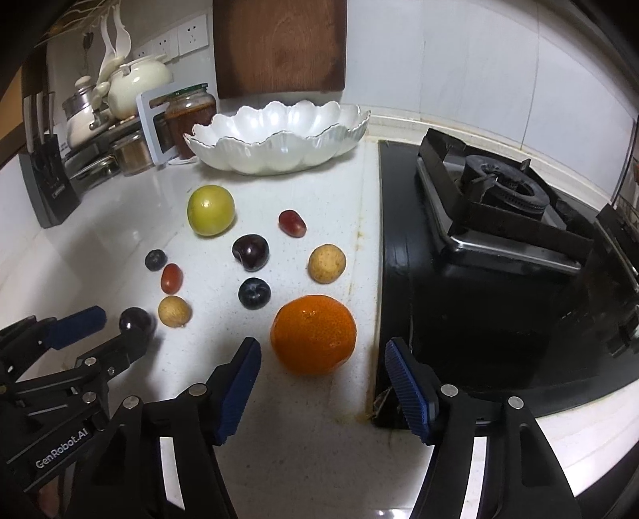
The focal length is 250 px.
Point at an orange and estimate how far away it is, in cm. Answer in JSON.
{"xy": [314, 332], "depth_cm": 11.4}
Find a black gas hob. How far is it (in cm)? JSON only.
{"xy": [511, 290], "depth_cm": 16.2}
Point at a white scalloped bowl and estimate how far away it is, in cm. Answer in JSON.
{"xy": [274, 139], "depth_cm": 22.4}
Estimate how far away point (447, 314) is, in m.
0.149
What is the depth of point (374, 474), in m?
0.092
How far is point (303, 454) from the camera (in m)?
0.101
